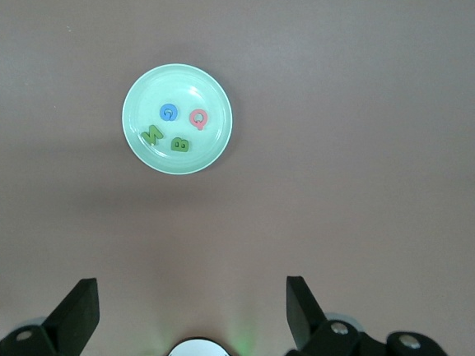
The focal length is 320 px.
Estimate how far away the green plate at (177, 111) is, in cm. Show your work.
Physical size ≈ 19.7 cm
Edge pixels: (176, 64), (176, 173)
Size in pixels = 173 - 64 = 109 px
Distance from the camera = focal length × physical size / size in pixels = 320 × 19.7 / 109 = 57.8 cm
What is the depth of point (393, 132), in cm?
58.9
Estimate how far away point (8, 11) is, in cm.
55.9
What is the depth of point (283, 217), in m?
0.634
